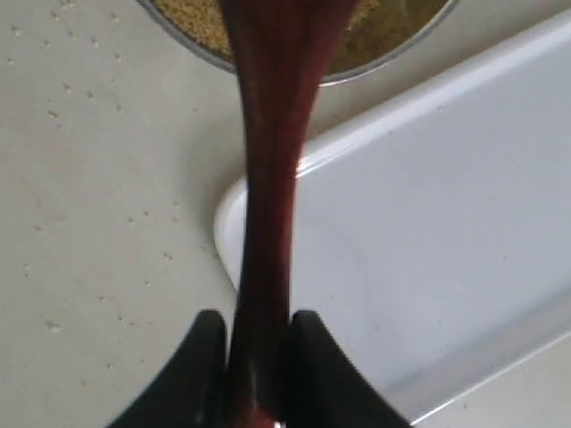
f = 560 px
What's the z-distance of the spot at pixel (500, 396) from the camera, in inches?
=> From the viewpoint of this photo, the spot at pixel (500, 396) is 15 inches away.
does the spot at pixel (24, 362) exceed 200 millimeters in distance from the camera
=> yep
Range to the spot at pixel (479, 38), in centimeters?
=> The spot at pixel (479, 38) is at a depth of 28 centimeters.
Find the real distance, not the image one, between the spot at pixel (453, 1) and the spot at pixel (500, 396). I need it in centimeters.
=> The distance of the spot at pixel (453, 1) from the spot at pixel (500, 396) is about 28 centimeters.
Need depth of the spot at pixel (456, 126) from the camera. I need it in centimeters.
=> The z-distance from the camera to the spot at pixel (456, 126) is 29 centimeters.
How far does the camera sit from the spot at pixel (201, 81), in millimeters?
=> From the lens, the spot at pixel (201, 81) is about 243 millimeters away.
